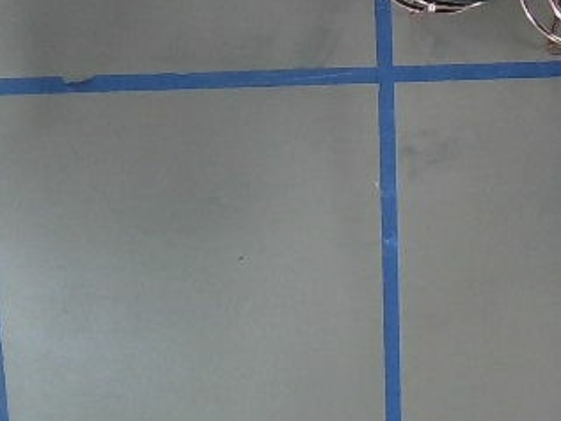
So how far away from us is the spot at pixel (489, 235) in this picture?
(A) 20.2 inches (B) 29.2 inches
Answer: A
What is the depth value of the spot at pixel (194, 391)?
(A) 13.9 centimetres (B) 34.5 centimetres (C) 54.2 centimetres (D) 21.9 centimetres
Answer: C
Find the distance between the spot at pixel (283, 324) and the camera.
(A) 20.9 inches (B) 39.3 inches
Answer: A
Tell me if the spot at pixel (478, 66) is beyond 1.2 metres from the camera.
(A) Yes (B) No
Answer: B
